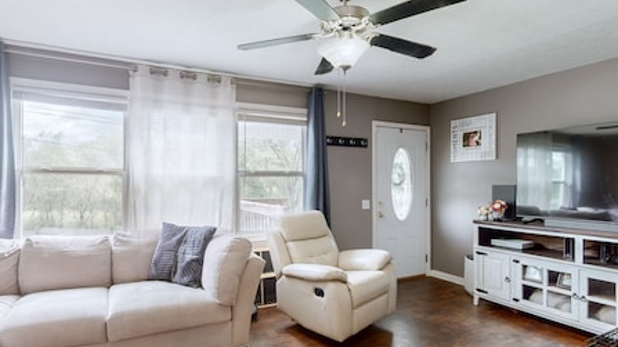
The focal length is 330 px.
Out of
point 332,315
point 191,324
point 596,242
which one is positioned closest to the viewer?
point 191,324

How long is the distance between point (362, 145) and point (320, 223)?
134 centimetres

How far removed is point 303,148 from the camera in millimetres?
3966

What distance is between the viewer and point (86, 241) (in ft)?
7.95

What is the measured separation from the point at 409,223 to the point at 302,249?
2.09 metres

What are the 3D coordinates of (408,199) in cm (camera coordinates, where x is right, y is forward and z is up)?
(131, 469, -36)

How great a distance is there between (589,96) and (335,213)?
266cm

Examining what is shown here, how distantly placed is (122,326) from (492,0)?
119 inches

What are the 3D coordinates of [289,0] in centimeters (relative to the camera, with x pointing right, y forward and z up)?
(-14, 207, 106)

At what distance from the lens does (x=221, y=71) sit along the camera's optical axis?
3.34 m

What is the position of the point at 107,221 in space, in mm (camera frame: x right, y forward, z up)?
(-1879, 2852, -447)

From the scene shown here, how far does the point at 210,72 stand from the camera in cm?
333

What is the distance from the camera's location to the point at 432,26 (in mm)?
2555

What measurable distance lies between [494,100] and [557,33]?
1.45m

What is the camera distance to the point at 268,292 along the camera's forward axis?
3.46m

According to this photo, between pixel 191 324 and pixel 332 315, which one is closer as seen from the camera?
pixel 191 324

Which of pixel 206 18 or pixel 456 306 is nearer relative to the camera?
pixel 206 18

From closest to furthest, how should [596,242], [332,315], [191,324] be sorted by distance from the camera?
[191,324] → [332,315] → [596,242]

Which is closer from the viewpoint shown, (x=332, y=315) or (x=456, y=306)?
(x=332, y=315)

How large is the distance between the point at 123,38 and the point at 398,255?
3.98 metres

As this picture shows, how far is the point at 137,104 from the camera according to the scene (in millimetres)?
2934

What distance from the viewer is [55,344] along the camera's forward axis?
1700 mm

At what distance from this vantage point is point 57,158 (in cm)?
269
